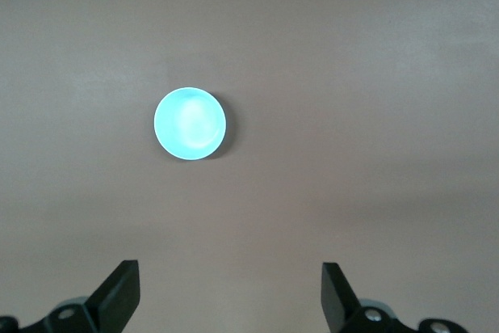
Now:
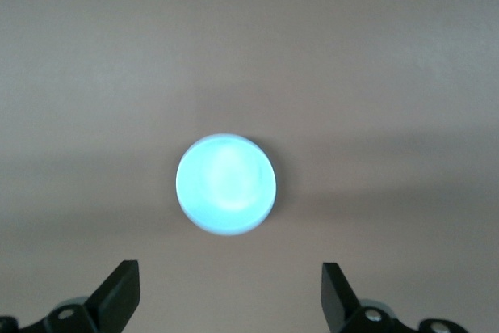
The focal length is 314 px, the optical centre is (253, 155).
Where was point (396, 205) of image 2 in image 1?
[319, 139]
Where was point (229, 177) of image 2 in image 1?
[196, 123]
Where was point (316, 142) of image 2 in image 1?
[257, 94]
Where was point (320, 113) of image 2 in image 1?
[259, 72]
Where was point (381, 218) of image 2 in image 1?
[309, 149]
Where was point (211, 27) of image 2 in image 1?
[178, 14]
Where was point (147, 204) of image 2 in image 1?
[136, 148]
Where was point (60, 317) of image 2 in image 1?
on the gripper
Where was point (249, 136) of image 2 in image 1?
[209, 93]
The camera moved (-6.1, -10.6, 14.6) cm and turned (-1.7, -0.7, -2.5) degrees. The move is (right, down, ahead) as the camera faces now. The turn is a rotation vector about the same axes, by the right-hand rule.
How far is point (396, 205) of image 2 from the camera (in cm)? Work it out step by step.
Match in image 1: (319, 139)
Lens distortion: small
Corrected for the turn = (319, 139) rotated by (1.7, 0.7, 2.5) degrees = (324, 133)
Parallax in x = 324 - 396 = -72 px
Pixels from centre = 324 - 253 = 71 px
Depth = (focal length * move right - pixels from centre * move ahead) / parallax = (314 * (-6.1) - 71 * 14.6) / (-72) = (-1915.4 - 1036.6) / (-72) = -2952 / (-72) = 41.0 cm
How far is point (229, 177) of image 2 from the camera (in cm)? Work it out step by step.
Match in image 1: (196, 123)
Lens distortion: small
Corrected for the turn = (196, 123) rotated by (1.7, 0.7, 2.5) degrees = (201, 111)
Parallax in y = 111 - 177 = -66 px
Pixels from centre = 111 - 155 = -44 px
Depth = (focal length * move down - pixels from centre * move ahead) / parallax = (314 * (-10.6) - (-44) * 14.6) / (-66) = (-3328.4 - (-642.4)) / (-66) = -2686 / (-66) = 40.7 cm
